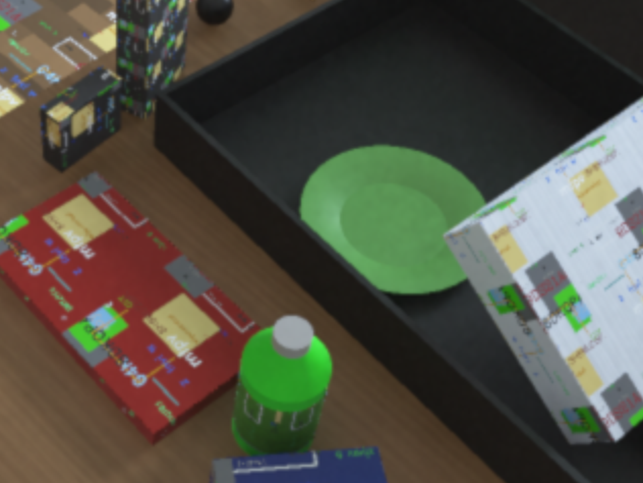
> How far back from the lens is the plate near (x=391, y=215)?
112.6 centimetres
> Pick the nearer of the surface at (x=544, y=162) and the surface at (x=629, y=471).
the surface at (x=629, y=471)
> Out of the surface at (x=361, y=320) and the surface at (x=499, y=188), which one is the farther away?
the surface at (x=499, y=188)
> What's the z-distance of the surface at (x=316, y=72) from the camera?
124.4 centimetres
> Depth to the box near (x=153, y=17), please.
107.5 centimetres
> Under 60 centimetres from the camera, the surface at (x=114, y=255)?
no
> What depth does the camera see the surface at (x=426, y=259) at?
109.7 centimetres
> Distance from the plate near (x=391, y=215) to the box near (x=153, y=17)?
29.8 centimetres
